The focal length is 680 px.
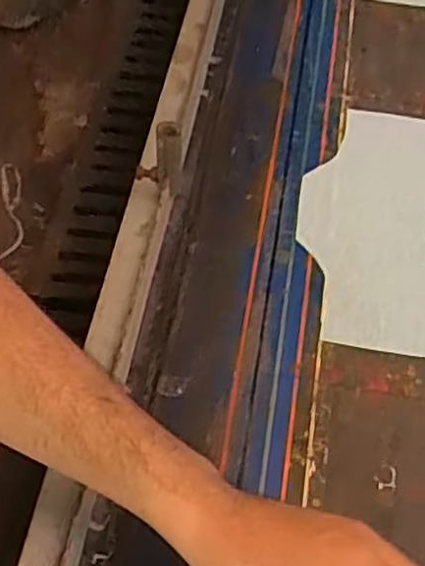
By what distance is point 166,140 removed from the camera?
1.948 feet

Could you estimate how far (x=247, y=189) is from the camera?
0.655 metres

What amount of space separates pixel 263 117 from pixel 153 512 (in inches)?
19.26

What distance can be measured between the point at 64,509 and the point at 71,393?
15.4 cm

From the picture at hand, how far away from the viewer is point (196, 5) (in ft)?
2.807

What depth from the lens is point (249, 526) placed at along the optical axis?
34.3 centimetres

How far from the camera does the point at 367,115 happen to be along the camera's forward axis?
70.9cm

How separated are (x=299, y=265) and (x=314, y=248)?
2.3 cm

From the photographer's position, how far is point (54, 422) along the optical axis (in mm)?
361

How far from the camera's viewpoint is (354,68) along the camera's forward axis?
754 mm

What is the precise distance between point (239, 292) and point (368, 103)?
0.879 ft

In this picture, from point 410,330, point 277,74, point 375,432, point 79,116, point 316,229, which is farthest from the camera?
point 79,116

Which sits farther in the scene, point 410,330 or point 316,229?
point 316,229

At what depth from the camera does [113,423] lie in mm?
359

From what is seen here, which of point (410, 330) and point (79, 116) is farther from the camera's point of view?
point (79, 116)

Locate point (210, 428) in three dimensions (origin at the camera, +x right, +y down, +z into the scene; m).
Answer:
(-0.002, 0.110, 0.507)

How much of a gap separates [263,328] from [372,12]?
0.463 m

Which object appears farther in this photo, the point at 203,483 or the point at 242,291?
the point at 242,291

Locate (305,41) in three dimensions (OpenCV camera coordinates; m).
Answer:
(0.104, -0.262, 0.781)

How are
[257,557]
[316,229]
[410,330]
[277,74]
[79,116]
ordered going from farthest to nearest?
[79,116]
[277,74]
[316,229]
[410,330]
[257,557]

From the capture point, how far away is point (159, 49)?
88.51 inches

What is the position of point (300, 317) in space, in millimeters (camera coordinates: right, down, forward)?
(74, 29, 567)

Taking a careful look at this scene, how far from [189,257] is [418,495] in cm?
29.2
